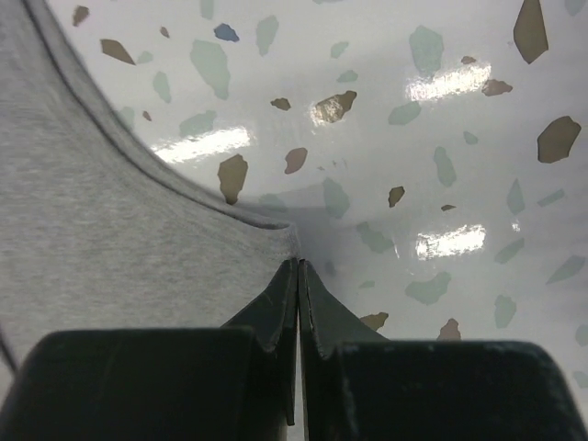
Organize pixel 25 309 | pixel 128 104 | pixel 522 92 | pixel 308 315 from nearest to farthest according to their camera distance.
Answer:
pixel 308 315
pixel 522 92
pixel 128 104
pixel 25 309

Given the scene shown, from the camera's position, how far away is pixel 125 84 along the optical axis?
0.169 meters

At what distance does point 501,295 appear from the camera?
0.554 ft

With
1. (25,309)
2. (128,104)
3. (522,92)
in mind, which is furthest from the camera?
(25,309)

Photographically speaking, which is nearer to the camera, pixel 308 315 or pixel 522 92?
pixel 308 315

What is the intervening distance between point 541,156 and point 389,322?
102 mm

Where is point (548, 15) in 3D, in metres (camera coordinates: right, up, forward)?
(0.093, 0.079, 0.134)

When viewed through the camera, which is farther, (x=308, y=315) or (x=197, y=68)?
(x=197, y=68)

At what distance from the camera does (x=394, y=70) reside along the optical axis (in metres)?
0.148

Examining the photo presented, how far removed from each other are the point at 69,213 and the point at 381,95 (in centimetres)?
17.3

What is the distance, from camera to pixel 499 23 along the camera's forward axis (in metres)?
0.137

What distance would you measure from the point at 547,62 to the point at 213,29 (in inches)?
5.36

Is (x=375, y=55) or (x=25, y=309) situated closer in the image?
(x=375, y=55)

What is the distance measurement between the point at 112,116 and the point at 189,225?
2.55 inches

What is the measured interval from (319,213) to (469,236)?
0.069 m

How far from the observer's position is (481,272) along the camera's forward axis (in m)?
0.167

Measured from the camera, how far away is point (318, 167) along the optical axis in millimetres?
166

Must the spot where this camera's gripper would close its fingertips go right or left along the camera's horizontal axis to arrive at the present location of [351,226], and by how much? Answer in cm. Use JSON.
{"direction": "right", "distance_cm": 2.5}

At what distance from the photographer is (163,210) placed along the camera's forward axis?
0.606 ft

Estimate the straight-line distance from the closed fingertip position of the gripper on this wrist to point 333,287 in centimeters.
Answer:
3.9

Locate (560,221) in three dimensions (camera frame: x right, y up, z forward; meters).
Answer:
(0.112, 0.002, 0.155)

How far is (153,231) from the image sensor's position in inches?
7.45

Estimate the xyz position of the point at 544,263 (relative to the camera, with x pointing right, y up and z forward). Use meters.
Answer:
(0.109, -0.017, 0.161)

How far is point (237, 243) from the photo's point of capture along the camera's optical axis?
7.16 inches

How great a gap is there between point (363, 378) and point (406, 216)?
14.2 cm

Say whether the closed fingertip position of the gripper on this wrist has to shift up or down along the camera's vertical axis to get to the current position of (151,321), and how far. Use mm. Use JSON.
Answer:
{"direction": "down", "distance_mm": 37}

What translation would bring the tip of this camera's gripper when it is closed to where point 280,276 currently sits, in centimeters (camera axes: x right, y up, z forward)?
(-0.6, 0.1, -2.7)
